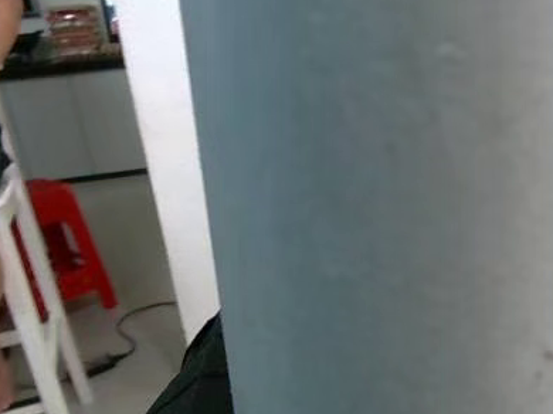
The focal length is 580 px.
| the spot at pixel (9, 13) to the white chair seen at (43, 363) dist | 26.0 inches |
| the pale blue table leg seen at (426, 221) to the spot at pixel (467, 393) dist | 0.7 inches |
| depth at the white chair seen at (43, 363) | 43.5 inches |
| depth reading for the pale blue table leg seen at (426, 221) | 2.0 inches |
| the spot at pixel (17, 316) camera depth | 42.7 inches |
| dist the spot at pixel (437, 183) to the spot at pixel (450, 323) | 0.5 inches |
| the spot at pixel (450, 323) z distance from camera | 2.0 inches |
